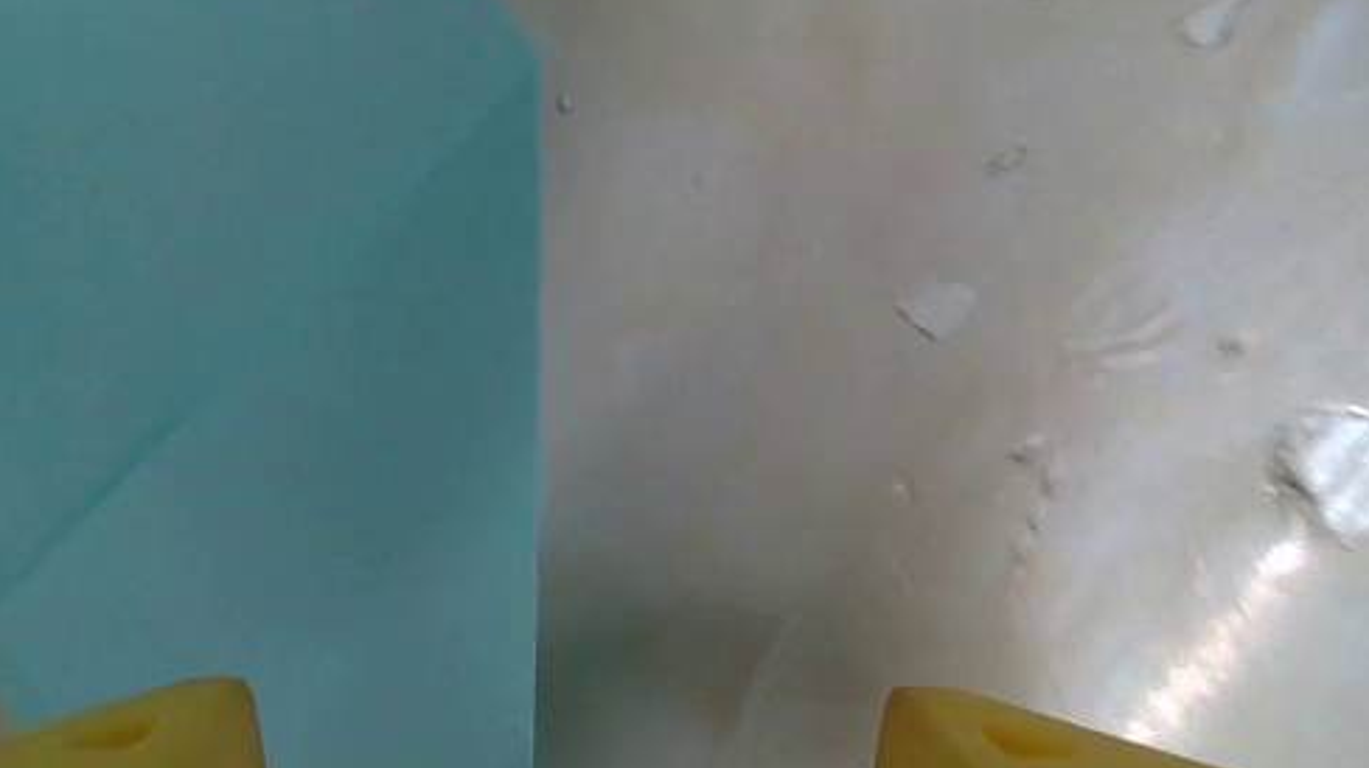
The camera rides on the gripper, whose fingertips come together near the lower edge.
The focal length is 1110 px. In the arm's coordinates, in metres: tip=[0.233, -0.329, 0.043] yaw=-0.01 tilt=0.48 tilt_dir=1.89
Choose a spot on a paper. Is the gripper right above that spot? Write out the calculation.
Paper: pixel (105, 217)
Where the gripper would land: (612, 644)
Error right in the picture: about -0.060 m
Error up in the picture: about 0.048 m
Picture right, in the arm's axes = (cos(yaw), sin(yaw)) = (cos(-0.01), sin(-0.01)) = (1.000, -0.010)
Picture up, in the arm's axes = (-sin(yaw), cos(yaw)) = (0.010, 1.000)
Move = error right * picture right + error up * picture up = -0.060 * (1.000, -0.010) + 0.048 * (0.010, 1.000) = (-0.060, 0.049) m
Goal = tip + move = (0.233, -0.329) + (-0.060, 0.049) = (0.173, -0.280) m
Length of the move = sqrt((-0.060)^2 + 0.049^2) = 0.077 m
Lined up (within 0.02 m)? 0.077 >= 0.02, so no
